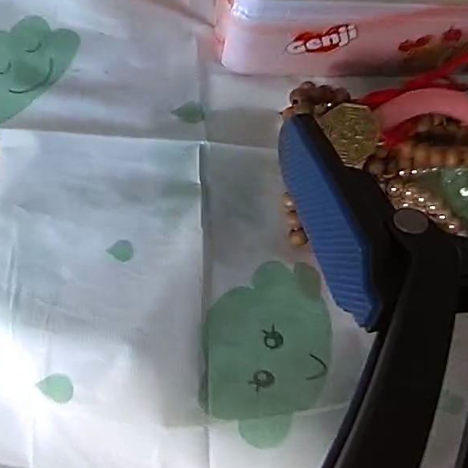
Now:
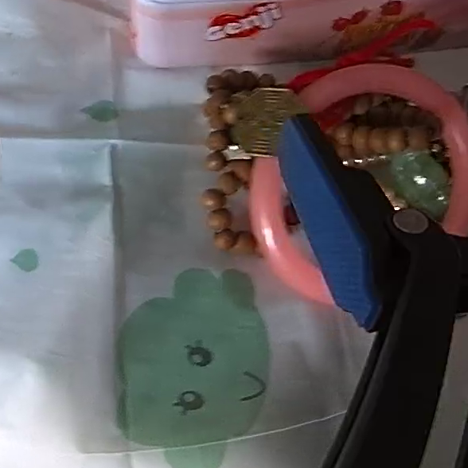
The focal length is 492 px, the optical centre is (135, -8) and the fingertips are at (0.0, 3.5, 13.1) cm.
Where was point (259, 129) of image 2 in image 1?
[338, 141]
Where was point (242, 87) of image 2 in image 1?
[321, 100]
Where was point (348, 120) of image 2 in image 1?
[412, 136]
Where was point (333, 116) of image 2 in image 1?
[401, 133]
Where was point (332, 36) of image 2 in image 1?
[397, 56]
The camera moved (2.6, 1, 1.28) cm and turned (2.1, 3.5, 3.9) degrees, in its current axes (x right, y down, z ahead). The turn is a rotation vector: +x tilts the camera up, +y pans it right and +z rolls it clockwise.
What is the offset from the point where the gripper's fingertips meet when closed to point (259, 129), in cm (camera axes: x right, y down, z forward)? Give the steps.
In image 1: (338, 141)
Lens distortion: too large to triangulate
Depth ≈ 14.0 cm
Right of the camera ≈ 3.7 cm
Down from the camera ≈ 4.1 cm
From the fingertips = (right, down, depth) − fingertips = (3.7, 4.1, 14.0) − (0.0, 3.5, 13.1) = (3.7, 0.6, 0.9) cm
Would closing now pinch that exact spot? maybe
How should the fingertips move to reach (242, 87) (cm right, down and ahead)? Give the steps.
In image 1: (321, 100)
Lens distortion: too large to triangulate
Depth ≈ 15.8 cm
Right of the camera ≈ 3.5 cm
Down from the camera ≈ 3.2 cm
From the fingertips = (right, down, depth) − fingertips = (3.5, 3.2, 15.8) − (0.0, 3.5, 13.1) = (3.5, -0.3, 2.7) cm
Would closing now pinch that exact spot? no
